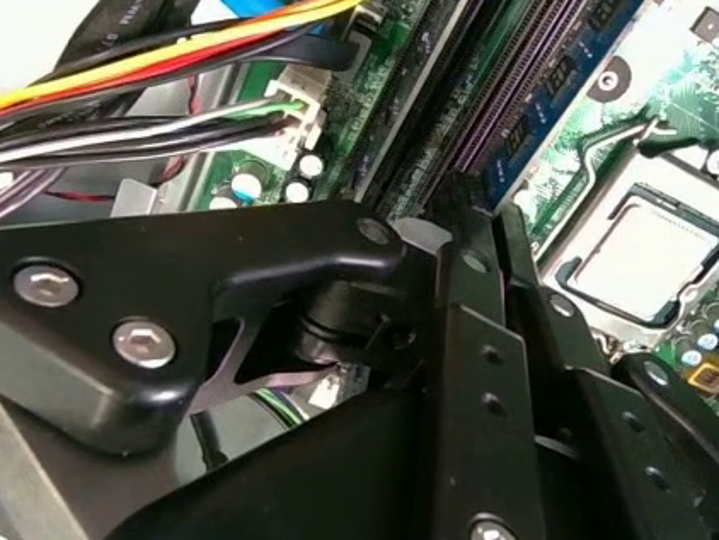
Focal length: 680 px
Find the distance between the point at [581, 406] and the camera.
9.6 cm
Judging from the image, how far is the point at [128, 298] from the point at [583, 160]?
13.1 cm
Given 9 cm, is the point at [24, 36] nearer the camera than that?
No
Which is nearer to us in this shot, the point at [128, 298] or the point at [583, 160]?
The point at [128, 298]
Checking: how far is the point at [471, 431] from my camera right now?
7.9 cm
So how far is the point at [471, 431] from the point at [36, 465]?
4.7 cm
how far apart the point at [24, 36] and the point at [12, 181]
7.3 cm
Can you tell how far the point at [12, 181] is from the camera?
13.7 cm
